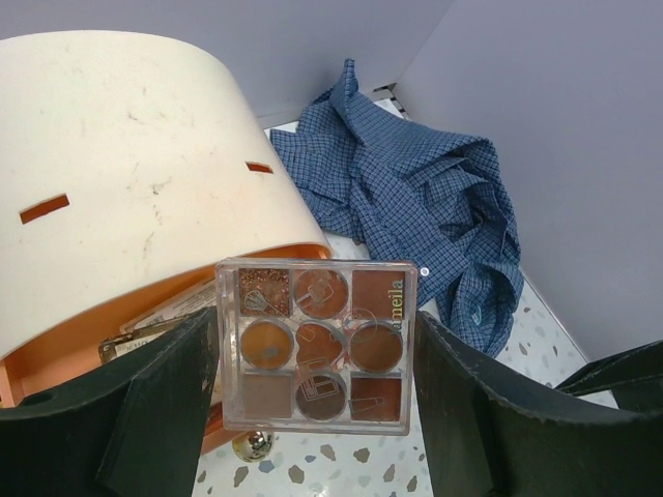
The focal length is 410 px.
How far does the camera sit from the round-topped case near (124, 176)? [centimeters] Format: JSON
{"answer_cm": 20.1}

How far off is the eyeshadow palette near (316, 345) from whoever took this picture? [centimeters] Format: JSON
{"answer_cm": 13.8}

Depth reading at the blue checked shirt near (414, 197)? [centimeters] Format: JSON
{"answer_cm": 57.2}

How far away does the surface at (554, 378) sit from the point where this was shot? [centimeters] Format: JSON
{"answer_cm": 61.8}

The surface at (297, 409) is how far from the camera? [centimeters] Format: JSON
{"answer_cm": 14.0}

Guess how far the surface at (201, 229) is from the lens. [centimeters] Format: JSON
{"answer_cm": 20.4}

